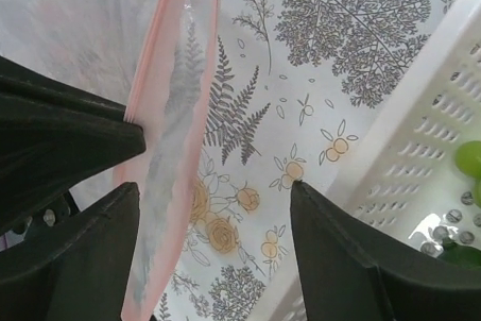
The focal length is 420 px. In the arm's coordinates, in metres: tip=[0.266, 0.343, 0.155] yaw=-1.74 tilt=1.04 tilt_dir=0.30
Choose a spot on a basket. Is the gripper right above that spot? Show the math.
Basket: pixel (480, 82)
Going straight down, the gripper lands at: (353, 169)
Gap right in the image ≈ 0.072 m
Gap up in the image ≈ 0.043 m
Image right, in the arm's axes = (cos(yaw), sin(yaw)) = (cos(-1.74), sin(-1.74)) = (-0.168, -0.986)
Image up, in the arm's axes = (-sin(yaw), cos(yaw)) = (0.986, -0.168)
Move = gap right × image right + gap up × image up = 0.072 × (-0.168, -0.986) + 0.043 × (0.986, -0.168) = (0.030, -0.078) m
Goal = tip + move = (0.266, 0.343) + (0.030, -0.078) = (0.296, 0.265) m
Distance to move = √(0.030² + (-0.078)²) = 0.084 m
Lined up (within 0.02 m)? 0.084 ≥ 0.02, so no
